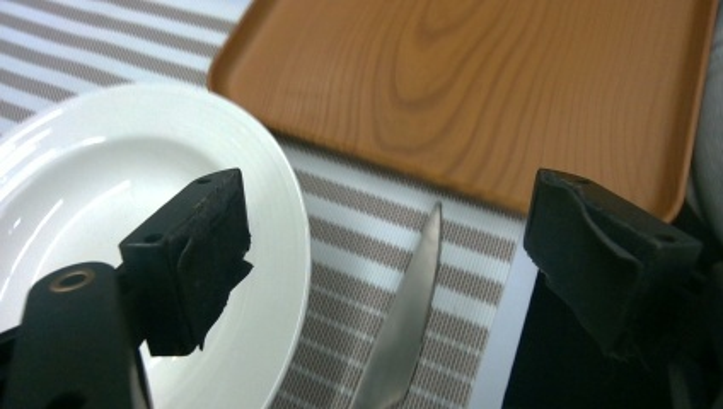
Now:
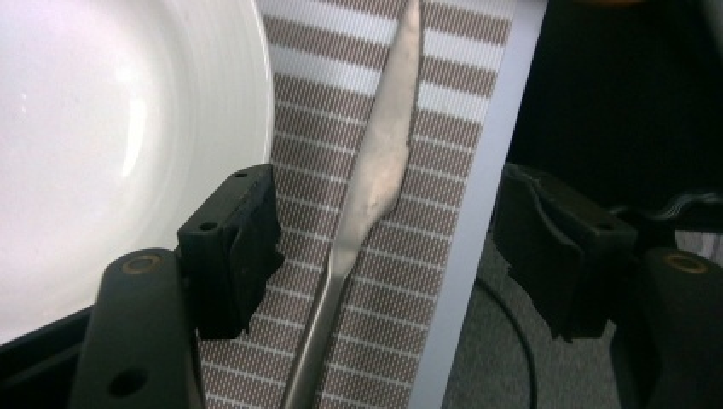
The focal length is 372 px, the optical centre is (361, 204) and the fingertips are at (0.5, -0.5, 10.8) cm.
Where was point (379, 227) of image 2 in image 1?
out of view
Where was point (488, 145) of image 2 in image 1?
[495, 352]
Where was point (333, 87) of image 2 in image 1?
[362, 281]
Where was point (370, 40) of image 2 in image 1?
[397, 246]
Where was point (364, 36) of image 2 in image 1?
[392, 242]
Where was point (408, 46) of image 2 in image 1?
[427, 255]
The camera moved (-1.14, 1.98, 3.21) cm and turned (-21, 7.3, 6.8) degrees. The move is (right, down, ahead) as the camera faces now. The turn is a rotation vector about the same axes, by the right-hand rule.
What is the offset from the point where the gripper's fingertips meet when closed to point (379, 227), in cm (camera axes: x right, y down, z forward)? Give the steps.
Match in image 1: out of view, so can't triangulate
Depth by eye ≈ 15.8 cm
Right of the camera = (x - centre x) × depth / focal length = (379 - 361) × 15.8 / 372 = 0.8 cm
Down from the camera = (y - centre y) × depth / focal length = (227 - 204) × 15.8 / 372 = 1.0 cm
From the fingertips = (right, down, depth) - fingertips = (0.8, 1.0, 15.8) - (0.5, -0.5, 10.8) = (0.3, 1.5, 5.0) cm
Between the fingers? no
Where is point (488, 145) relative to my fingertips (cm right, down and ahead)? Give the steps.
Match in image 1: (495, 352)
Lens distortion: small
Corrected for the turn = (495, 352) rotated by (21, -7.3, -6.8) degrees = (444, 194)
Shift in y = 194 - 145 = 49 px
Pixels from centre = 194 - 204 = -10 px
Depth = (focal length × move down - pixels from centre × move ahead) / shift = (372 × 1.98 - (-10) × 3.21) / 49 = (736.56 - (-32.1)) / 49 = 768.66 / 49 = 15.7 cm
Right of the camera = (x - centre x) × depth / focal length = (488 - 361) × 15.7 / 372 = 5.4 cm
Down from the camera = (y - centre y) × depth / focal length = (145 - 204) × 15.7 / 372 = -2.5 cm
From the fingertips = (right, down, depth) - fingertips = (5.4, -2.5, 15.7) - (0.5, -0.5, 10.8) = (4.9, -2.0, 4.9) cm
Between the fingers? no
